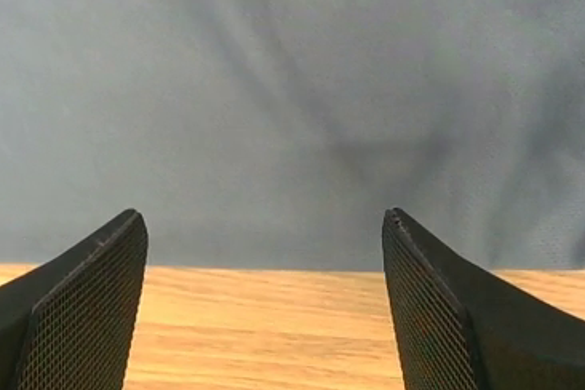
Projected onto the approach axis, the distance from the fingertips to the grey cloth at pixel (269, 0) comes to 7.3 cm.
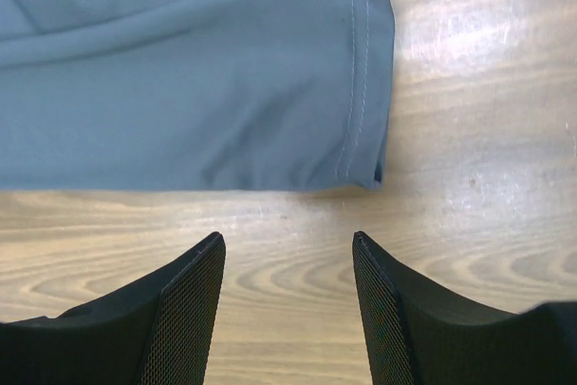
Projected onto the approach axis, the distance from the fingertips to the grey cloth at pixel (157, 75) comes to 9.4 cm.
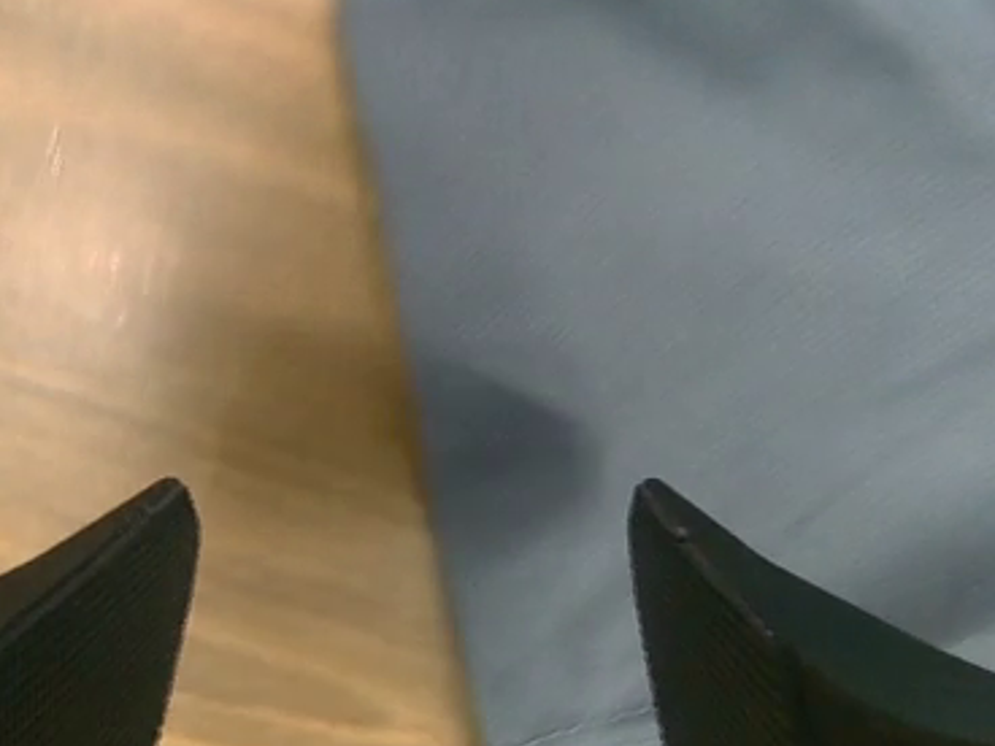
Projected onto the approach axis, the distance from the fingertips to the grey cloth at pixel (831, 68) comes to 4.5 cm.
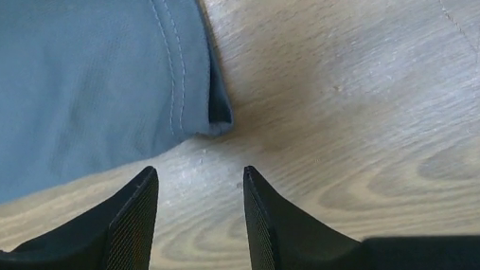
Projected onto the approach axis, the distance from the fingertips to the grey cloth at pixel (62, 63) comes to 5.1 cm.
